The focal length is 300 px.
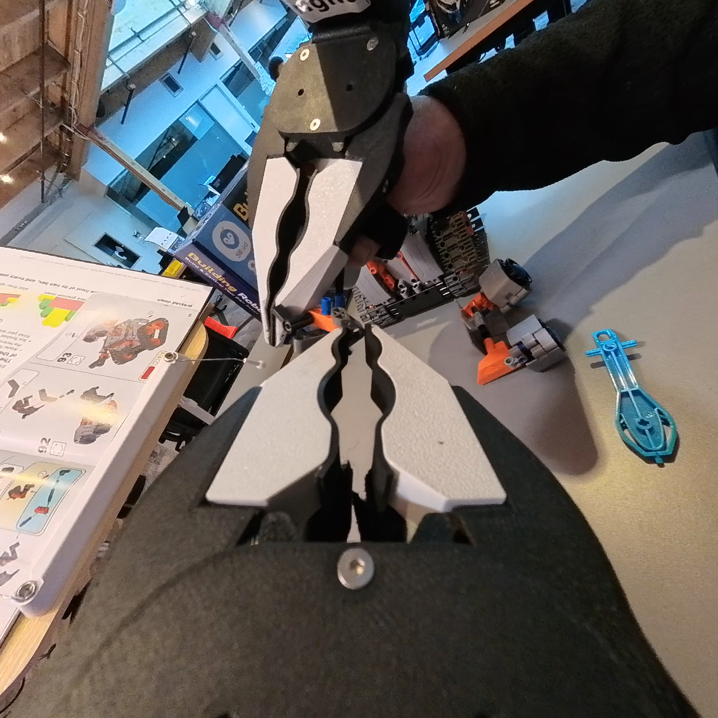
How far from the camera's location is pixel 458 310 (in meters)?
0.34

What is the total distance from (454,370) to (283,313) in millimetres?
195

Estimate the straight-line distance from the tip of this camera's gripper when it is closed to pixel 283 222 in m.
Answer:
0.07

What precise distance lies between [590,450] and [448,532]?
0.637 feet

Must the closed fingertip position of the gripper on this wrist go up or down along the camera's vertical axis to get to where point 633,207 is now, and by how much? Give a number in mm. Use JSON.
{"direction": "up", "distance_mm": 118}

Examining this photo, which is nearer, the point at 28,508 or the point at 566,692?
the point at 566,692

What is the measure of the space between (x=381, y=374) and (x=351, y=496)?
226mm

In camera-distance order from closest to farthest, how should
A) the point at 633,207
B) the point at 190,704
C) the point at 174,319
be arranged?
1. the point at 190,704
2. the point at 633,207
3. the point at 174,319

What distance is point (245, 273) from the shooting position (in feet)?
1.20

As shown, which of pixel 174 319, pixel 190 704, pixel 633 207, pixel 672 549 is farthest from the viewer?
pixel 174 319

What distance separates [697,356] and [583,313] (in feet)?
0.24

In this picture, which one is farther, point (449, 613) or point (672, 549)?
point (672, 549)

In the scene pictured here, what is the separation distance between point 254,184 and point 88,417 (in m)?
0.26

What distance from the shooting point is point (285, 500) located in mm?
64

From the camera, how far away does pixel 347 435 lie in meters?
0.34

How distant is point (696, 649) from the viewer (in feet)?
0.44

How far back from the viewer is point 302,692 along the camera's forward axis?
3.8 cm

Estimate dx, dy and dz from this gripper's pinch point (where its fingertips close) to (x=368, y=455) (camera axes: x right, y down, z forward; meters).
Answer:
(0.010, 0.114, 0.156)

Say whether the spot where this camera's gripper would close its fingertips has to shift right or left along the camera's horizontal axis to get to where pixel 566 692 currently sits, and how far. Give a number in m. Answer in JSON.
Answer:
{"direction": "right", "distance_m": 0.026}

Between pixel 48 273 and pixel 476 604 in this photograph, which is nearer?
pixel 476 604

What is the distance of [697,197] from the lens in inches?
9.30

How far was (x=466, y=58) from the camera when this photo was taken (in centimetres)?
131.3

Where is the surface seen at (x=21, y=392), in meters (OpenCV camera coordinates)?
(-0.309, 0.031, 0.276)

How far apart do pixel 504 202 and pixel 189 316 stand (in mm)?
410

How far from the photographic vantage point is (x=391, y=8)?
141 mm

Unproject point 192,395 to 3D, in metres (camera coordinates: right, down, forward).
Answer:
(-0.781, 0.173, 1.416)

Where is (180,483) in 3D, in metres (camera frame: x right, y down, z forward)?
(-0.039, 0.027, 0.067)
